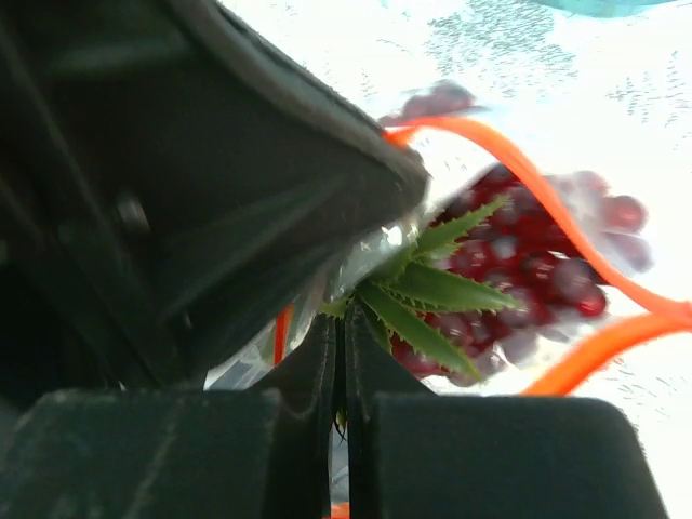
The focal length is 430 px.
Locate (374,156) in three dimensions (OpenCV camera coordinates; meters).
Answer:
(0.006, -0.023, 0.091)

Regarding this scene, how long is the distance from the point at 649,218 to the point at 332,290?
0.879 ft

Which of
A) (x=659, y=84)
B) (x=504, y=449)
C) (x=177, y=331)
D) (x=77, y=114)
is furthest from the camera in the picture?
(x=659, y=84)

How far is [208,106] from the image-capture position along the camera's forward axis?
0.062 meters

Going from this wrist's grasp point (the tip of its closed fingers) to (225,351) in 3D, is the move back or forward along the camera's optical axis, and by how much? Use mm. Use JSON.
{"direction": "back", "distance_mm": 60}

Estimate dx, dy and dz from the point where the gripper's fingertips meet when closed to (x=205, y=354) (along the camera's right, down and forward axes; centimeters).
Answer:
(-2.7, -0.1, -6.3)

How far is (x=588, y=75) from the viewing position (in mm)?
300

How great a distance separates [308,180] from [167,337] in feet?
0.130

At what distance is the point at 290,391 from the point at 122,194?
4.4 centimetres

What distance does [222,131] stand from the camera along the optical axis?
66mm

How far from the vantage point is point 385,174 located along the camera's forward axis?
0.098m

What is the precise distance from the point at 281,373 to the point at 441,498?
62mm

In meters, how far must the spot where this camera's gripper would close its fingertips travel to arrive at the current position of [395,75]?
0.256

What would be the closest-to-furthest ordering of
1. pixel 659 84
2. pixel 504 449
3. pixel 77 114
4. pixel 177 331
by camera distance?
pixel 504 449 → pixel 77 114 → pixel 177 331 → pixel 659 84

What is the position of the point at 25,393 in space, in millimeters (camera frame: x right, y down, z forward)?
(-52, 21, 68)

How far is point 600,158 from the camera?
299 mm

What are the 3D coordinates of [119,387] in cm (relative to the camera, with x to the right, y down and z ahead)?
(-4.1, 2.2, 7.6)

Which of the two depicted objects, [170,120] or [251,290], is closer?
[170,120]

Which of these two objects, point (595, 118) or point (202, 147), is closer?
point (202, 147)

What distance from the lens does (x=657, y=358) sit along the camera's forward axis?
29.3 centimetres

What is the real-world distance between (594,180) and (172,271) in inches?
12.32

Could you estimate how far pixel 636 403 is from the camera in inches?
11.71

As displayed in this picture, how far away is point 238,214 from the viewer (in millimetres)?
81

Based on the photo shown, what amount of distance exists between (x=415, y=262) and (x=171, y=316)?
0.309ft

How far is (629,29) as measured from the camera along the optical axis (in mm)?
293

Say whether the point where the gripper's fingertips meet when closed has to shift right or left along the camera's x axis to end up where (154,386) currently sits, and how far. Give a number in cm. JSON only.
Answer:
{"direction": "left", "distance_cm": 3.5}
